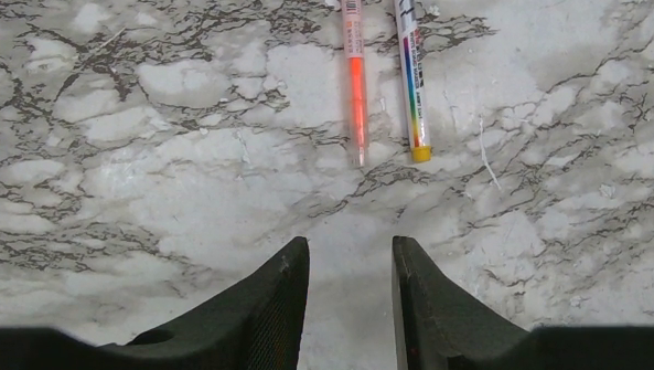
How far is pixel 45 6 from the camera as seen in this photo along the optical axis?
222 mm

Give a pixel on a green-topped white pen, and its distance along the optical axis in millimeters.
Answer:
(408, 49), 240 millimeters

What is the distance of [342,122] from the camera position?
24.4cm

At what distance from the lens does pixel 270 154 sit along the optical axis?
0.781ft

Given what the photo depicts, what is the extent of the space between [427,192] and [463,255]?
0.132ft

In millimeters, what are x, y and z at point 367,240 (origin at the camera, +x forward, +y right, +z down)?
(246, 22, 28)

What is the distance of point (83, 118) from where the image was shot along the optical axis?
0.225 m

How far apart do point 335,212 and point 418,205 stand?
0.146 ft

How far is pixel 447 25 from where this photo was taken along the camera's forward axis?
9.99 inches

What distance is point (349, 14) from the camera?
0.235 metres

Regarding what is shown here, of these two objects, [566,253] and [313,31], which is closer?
[313,31]

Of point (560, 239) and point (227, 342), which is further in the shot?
point (560, 239)

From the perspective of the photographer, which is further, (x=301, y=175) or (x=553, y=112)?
(x=553, y=112)

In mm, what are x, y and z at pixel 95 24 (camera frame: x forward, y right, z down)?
(226, -104, -72)

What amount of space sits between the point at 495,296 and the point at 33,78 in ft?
0.818

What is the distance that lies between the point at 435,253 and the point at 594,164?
11.4 cm

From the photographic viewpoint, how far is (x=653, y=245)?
0.276m

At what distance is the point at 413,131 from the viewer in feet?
0.793

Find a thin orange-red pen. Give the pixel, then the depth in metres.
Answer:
(352, 39), 0.235 metres
